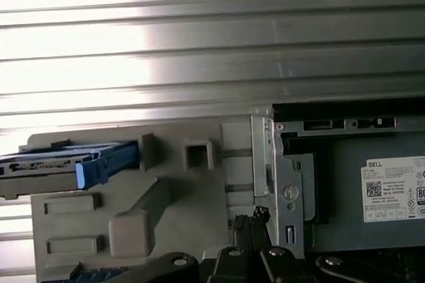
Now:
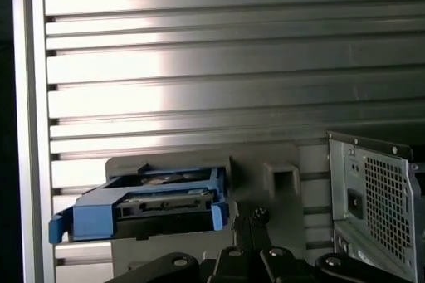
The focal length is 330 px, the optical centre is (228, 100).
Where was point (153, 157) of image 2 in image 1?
[77, 133]
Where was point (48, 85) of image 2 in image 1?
out of view
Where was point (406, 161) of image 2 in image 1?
[272, 121]
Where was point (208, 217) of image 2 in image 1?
[77, 177]
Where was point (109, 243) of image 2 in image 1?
[30, 219]
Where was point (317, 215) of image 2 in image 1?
[240, 192]
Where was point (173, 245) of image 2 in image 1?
[93, 220]
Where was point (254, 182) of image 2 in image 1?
[176, 159]
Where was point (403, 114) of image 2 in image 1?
[329, 92]
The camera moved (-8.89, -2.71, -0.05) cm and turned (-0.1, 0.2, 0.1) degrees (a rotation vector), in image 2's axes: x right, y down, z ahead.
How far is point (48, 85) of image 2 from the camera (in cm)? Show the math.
Same point in image 1: out of view, so can't triangulate
Depth by eye ~ 37.5 cm
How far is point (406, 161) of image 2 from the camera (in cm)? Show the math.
Same point in image 1: (272, 121)
Lens distortion: small
Corrected for the turn = (272, 121) rotated by (0.1, -0.2, -0.1) degrees = (271, 120)
Disparity in x = 271 - 406 = -135 px
Pixels from centre = 271 - 228 = 43 px
Depth = (focal length * move right - pixels from centre * move ahead) / disparity = (330 * (-8.89) - 43 * (-0.05)) / (-135) = (-2933.7 - (-2.15)) / (-135) = -2931.55 / (-135) = 21.7 cm
